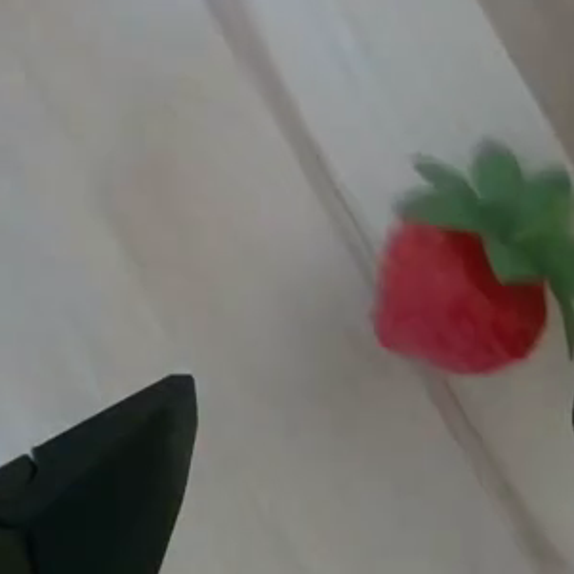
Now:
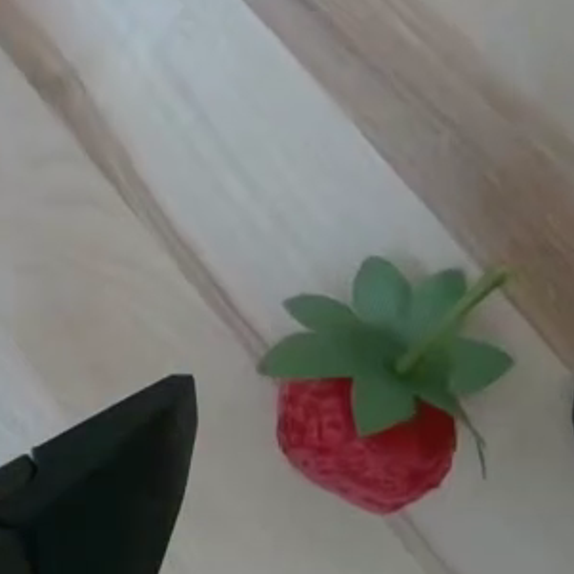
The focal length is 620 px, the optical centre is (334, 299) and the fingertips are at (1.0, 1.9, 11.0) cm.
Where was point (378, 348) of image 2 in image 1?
[497, 220]
